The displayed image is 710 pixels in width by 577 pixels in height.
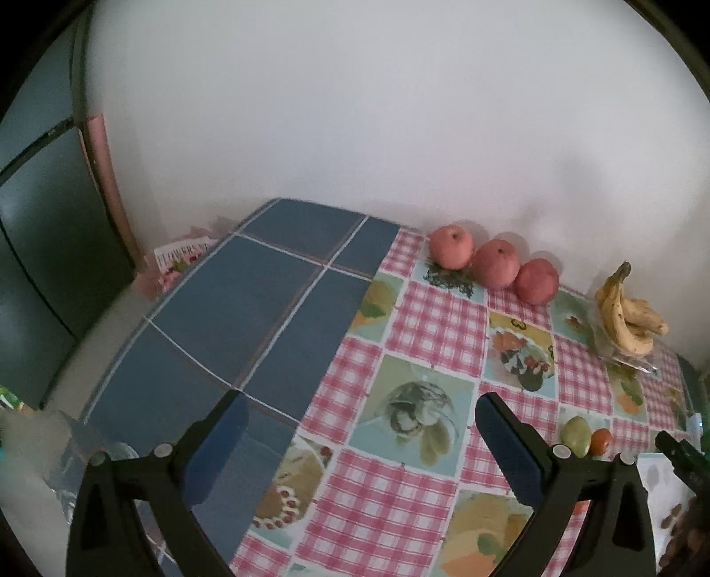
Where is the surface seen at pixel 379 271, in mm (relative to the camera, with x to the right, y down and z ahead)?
(29, -59, 401)

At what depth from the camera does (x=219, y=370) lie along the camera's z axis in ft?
0.934

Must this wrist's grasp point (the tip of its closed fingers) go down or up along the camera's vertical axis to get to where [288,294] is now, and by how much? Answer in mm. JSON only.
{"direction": "up", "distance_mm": 58}

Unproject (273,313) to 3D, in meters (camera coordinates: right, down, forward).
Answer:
(-0.113, 0.003, 0.345)

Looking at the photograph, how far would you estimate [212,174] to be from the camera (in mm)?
562

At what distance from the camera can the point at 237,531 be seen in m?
0.176

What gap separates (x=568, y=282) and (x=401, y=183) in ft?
1.242

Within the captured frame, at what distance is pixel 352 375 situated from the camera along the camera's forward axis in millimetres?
297

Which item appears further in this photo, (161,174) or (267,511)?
(161,174)

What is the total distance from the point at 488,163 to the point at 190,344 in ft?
1.689

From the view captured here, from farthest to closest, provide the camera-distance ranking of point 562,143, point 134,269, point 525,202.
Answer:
point 134,269 → point 525,202 → point 562,143

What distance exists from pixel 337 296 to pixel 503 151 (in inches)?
13.71

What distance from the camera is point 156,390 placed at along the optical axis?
0.839 feet

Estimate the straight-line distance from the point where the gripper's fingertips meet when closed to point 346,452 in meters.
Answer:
0.152

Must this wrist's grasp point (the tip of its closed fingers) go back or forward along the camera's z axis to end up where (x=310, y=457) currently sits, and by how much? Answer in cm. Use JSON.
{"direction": "forward", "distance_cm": 10.6}

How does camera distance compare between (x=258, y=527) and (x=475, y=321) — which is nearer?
(x=258, y=527)

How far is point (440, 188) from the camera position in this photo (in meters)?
0.422

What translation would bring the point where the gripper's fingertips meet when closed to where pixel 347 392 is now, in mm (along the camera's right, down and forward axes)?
(-13, 52, 154)

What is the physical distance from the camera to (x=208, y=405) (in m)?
0.256

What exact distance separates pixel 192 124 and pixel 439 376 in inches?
30.28

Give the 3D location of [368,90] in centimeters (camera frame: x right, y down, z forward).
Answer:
(1.5, -36.3, 33.8)

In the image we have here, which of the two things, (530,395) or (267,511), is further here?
(530,395)

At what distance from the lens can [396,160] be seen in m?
0.416

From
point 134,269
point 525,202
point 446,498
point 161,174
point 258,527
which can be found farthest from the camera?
point 134,269

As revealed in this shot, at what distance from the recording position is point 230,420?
8.5cm

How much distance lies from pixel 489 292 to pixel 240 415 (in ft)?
1.320

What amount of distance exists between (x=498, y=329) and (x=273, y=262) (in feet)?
1.152
